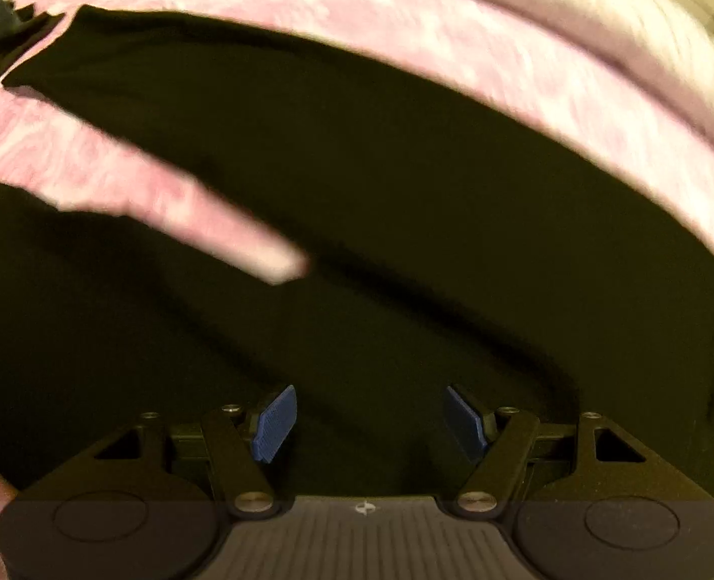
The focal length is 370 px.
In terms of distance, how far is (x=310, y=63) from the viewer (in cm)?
30.2

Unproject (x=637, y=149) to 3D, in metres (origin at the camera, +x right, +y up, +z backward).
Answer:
(0.356, 0.185, -0.357)

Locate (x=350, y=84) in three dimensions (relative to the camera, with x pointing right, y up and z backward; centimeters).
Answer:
(-0.7, 18.0, -29.5)

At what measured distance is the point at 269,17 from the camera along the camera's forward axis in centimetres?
34.2

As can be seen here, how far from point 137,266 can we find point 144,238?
2.1cm

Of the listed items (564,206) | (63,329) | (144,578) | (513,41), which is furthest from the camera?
(513,41)

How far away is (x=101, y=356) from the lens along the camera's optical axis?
0.184 metres

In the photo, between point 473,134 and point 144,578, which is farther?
point 473,134

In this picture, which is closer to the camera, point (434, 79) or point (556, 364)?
point (556, 364)

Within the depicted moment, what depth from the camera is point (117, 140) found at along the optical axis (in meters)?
0.251

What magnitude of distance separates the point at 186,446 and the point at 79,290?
0.611ft

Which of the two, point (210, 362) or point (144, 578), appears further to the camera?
point (210, 362)

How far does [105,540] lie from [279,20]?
0.460 metres

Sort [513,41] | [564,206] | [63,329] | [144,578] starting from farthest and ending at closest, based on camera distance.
1. [513,41]
2. [564,206]
3. [63,329]
4. [144,578]

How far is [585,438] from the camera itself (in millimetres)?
71

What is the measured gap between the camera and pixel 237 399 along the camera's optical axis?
187 mm

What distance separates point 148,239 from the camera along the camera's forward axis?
21.8 centimetres

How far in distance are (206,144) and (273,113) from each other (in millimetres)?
59

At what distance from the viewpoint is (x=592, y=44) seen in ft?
1.416

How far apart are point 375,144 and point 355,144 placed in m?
0.015

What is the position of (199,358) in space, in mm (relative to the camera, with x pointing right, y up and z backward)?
(-87, -37, -193)

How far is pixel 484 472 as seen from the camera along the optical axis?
65 mm
